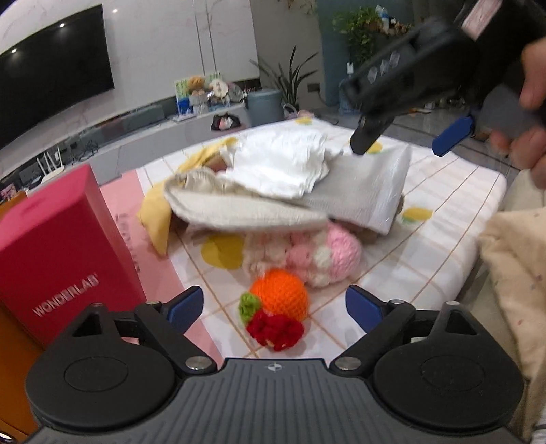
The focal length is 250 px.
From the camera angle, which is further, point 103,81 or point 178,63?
point 178,63

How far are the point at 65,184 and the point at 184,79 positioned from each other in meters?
1.849

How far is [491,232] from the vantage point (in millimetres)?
211

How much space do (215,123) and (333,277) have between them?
1410 mm

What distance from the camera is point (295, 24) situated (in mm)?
1798

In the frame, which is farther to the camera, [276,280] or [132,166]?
[132,166]

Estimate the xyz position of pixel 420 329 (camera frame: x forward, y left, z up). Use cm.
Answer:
(8.1, -5.7, -3.9)

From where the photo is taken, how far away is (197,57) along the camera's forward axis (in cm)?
154.8

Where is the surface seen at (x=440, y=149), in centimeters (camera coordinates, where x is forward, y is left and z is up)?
(20.6, -16.8, 8.0)

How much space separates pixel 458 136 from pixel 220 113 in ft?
5.481

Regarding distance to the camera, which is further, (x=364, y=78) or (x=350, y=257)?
(x=350, y=257)

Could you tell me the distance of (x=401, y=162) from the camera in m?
0.214

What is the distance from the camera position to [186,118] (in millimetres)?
1580

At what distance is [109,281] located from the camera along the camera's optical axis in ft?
0.500

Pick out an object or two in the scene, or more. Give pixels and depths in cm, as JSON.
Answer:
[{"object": "pink mat", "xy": [126, 194], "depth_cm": 37.1}, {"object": "crocheted orange fruit", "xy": [281, 297], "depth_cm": 15.9}, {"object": "pink-and-cream knitted toy", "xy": [317, 256], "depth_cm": 19.2}, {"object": "yellow cloth", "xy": [155, 213], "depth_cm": 23.5}, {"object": "cream cloth", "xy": [238, 208], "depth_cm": 19.3}, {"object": "lemon-print tablecloth", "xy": [440, 239], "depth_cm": 23.2}]

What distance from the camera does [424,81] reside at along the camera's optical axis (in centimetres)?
11.7

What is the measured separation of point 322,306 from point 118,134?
74.84 inches

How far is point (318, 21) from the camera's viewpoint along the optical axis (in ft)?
6.153
